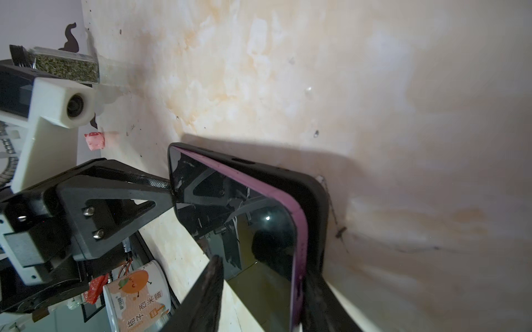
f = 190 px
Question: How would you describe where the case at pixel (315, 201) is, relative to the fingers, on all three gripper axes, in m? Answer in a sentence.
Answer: The end effector reaches the case at pixel (315, 201) with its fingertips after moving 0.027 m to the right, 0.033 m up and 0.005 m forward.

